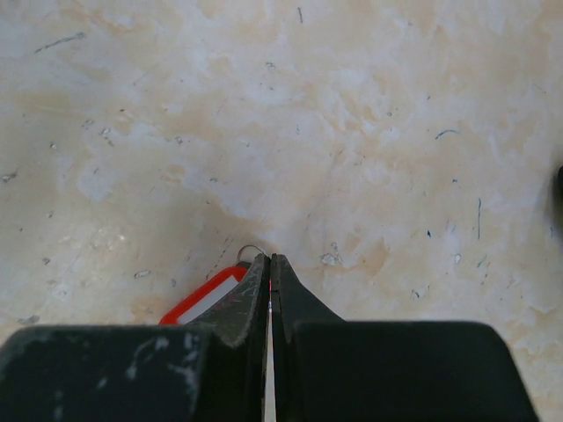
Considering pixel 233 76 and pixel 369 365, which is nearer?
pixel 369 365

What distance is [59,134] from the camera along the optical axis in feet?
0.43

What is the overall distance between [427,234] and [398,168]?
1.62 inches

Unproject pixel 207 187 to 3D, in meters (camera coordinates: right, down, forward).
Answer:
(-0.032, -0.011, 0.151)

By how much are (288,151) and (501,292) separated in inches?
6.42

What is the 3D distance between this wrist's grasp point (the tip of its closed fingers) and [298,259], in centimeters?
2.1

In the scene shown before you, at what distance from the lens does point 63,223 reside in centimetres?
13.2

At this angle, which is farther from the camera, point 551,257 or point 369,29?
point 551,257

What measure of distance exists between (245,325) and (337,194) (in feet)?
0.36

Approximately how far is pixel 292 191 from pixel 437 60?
4.61 inches

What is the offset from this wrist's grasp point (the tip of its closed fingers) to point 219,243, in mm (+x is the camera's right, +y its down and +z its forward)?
(-24, -7, 4)

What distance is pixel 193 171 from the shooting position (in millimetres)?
149

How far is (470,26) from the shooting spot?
202 millimetres

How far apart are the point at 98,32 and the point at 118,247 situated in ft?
0.28

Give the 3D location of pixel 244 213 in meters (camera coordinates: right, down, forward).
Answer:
(-0.017, 0.000, 0.157)

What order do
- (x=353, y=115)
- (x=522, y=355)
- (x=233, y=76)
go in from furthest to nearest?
(x=522, y=355), (x=353, y=115), (x=233, y=76)

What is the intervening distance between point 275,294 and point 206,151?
7.9 centimetres

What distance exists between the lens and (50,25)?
130mm

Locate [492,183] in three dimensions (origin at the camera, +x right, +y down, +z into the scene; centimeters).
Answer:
(12.9, -1.9, 20.9)

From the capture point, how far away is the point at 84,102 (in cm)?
13.4

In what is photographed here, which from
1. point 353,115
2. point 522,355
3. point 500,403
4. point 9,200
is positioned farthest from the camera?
point 522,355

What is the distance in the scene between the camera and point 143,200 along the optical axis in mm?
142

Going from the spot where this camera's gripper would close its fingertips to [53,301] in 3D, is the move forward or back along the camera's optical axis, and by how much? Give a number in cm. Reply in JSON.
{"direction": "back", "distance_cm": 1.8}

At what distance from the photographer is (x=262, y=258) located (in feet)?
0.44

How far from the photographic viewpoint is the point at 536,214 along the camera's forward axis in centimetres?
22.2

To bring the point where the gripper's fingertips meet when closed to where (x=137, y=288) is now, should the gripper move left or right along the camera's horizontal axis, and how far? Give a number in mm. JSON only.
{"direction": "left", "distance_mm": 56}
